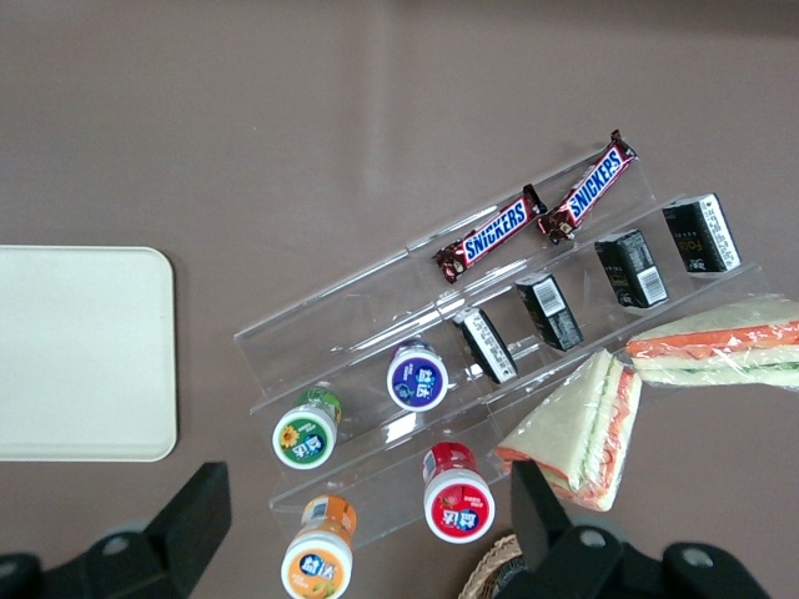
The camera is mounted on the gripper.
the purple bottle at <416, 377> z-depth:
0.431 m
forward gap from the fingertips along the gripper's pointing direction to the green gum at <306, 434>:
0.268 m
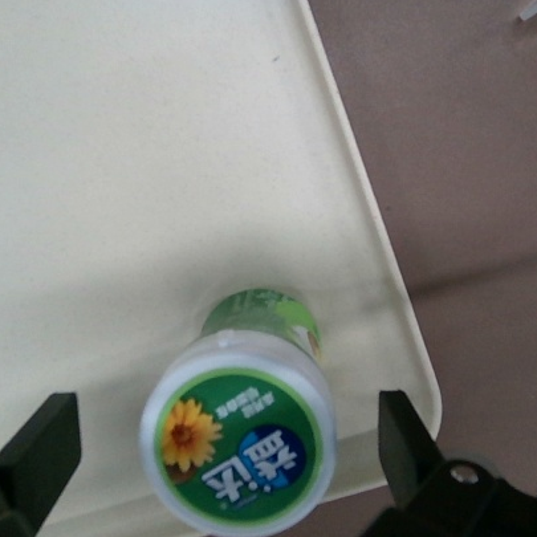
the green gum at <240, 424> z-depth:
0.140 m
